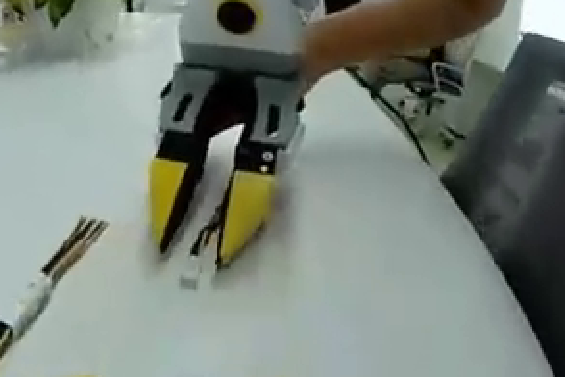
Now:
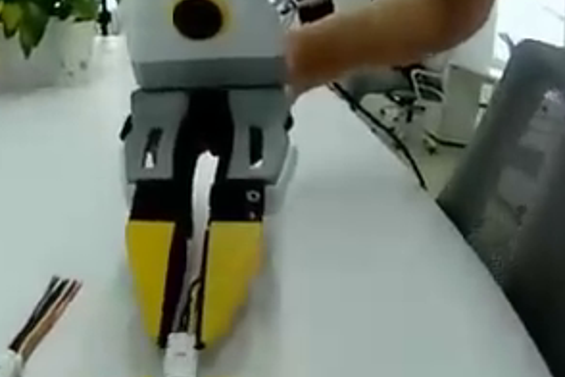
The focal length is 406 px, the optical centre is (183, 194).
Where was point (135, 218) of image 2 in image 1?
[159, 156]
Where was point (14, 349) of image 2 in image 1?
[45, 272]
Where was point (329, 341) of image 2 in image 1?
[329, 285]
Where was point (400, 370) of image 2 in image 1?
[392, 315]
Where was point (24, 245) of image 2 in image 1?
[54, 191]
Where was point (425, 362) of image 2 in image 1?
[416, 311]
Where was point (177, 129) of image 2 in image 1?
[204, 97]
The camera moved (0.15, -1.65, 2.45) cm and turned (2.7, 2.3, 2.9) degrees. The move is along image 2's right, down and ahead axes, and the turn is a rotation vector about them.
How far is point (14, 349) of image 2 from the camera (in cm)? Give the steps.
Match in image 1: (45, 272)
Lens distortion: too large to triangulate
Depth by eye: about 16.1 cm
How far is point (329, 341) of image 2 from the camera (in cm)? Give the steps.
Match in image 1: (329, 285)
Lens distortion: too large to triangulate
Depth by eye: about 17.4 cm
